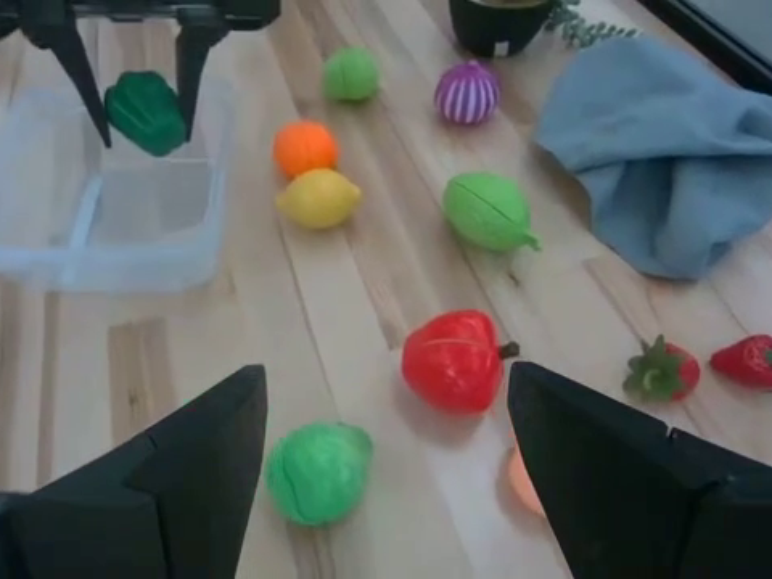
I'm about to grab the green fruit located at (349, 69). How wide is it in centimetres?
=> Approx. 4.9 cm.
Before I do anything, I need to know how wide the lemon located at (317, 200) is. Report lengths in centimetres.
=> Approx. 4.5 cm.
Compare the bright green toy veg located at (317, 464) with the lemon located at (317, 200): which one is closer to the camera?
=> The bright green toy veg.
